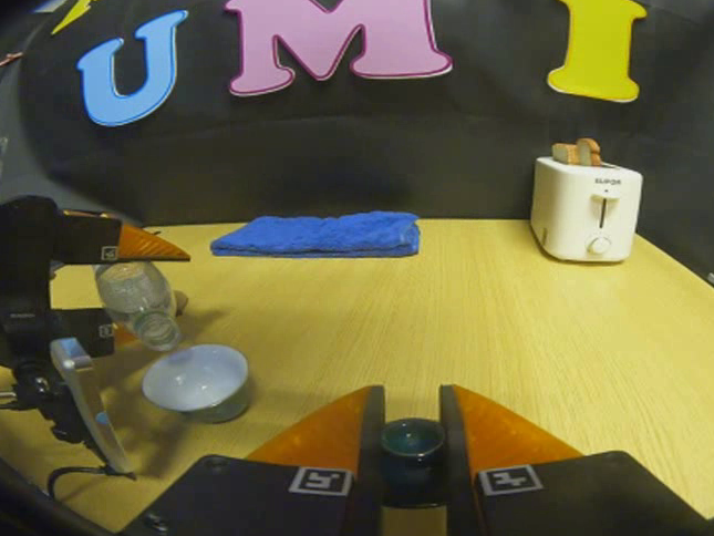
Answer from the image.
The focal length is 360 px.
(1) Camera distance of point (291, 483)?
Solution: Approximately 6.8 cm.
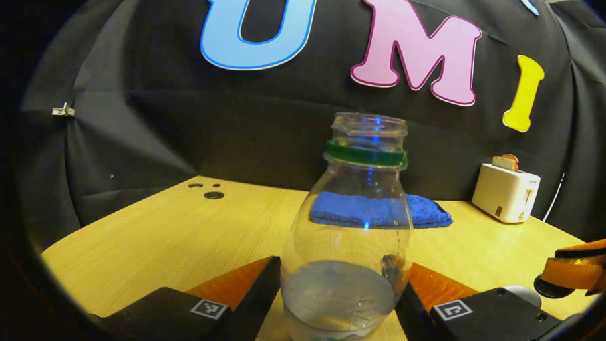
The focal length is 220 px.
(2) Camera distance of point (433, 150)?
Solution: Approximately 49.4 cm.
